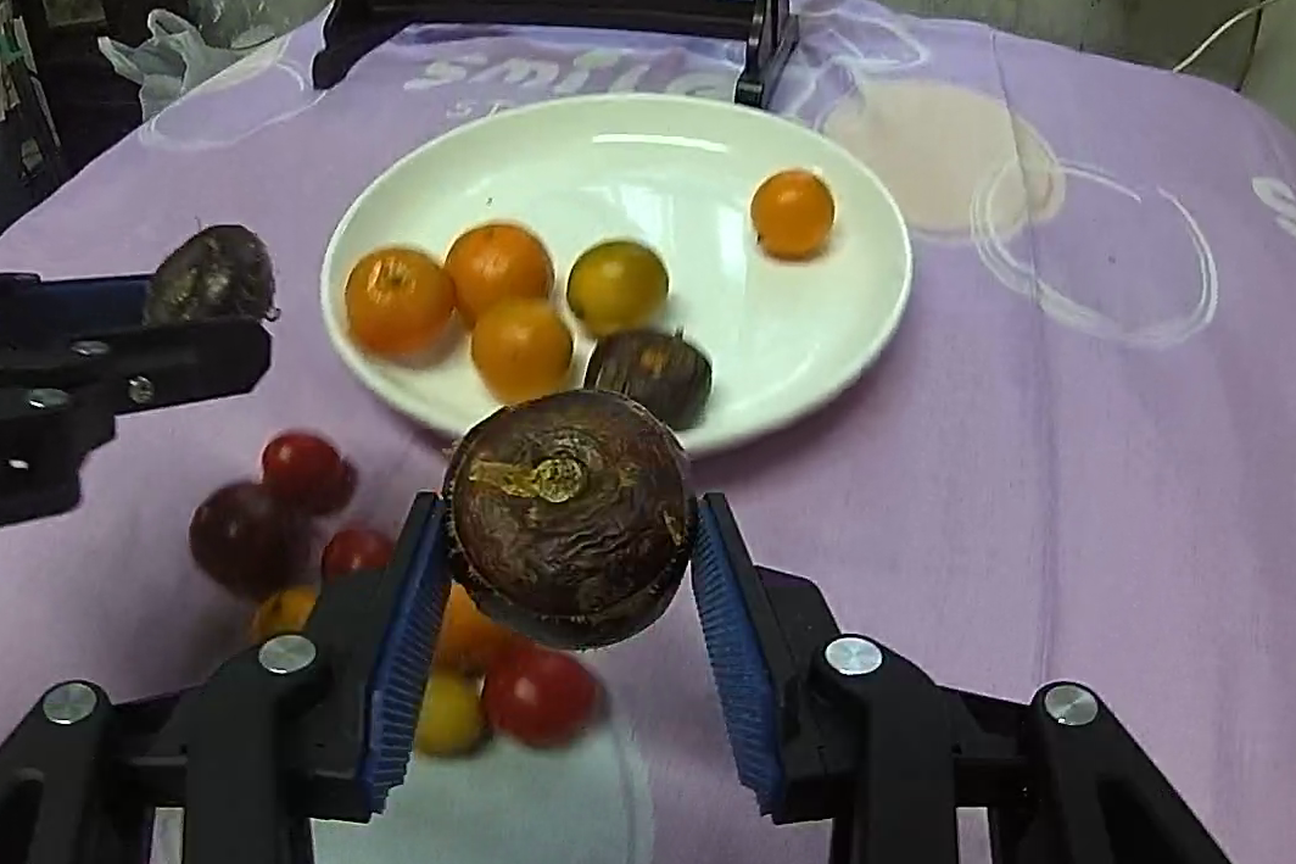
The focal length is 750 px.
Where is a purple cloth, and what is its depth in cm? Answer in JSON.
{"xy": [1140, 452], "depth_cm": 23.0}
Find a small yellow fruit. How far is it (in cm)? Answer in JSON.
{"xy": [450, 728], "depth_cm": 18.2}
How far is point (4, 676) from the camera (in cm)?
20.7
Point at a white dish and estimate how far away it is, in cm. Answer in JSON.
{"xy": [666, 172], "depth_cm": 39.3}
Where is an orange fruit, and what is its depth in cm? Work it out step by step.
Pixel: (788, 205)
Edges: (792, 169), (792, 260)
Apparent size = 260 − 169 = 91 px
Actual size ≈ 4.1 cm
Depth = focal length × actual size ÷ apparent size = 750 × 4.1 ÷ 91 = 33.8 cm
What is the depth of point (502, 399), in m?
0.28
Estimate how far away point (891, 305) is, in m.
0.27
